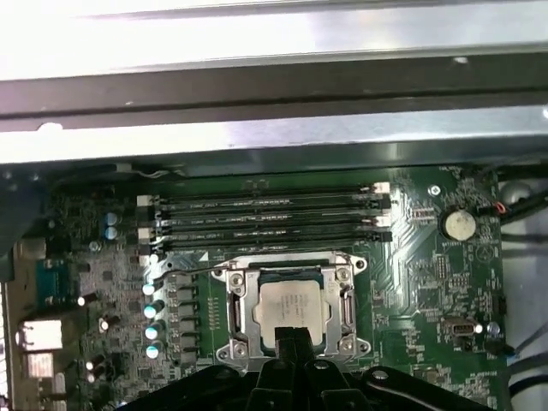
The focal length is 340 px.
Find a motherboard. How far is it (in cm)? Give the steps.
Position in the image: (168, 278)
Endpoints: (36, 289), (501, 287)
Size in pixels = √((501 − 36)² + (289 − 287)²) = 465 px
Physical size ≈ 30.5 cm
Depth = focal length × physical size / size in pixels = 340 × 30.5 / 465 = 22.3 cm
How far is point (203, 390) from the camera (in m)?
0.098
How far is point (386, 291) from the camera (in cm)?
22.6
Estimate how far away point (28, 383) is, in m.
0.203
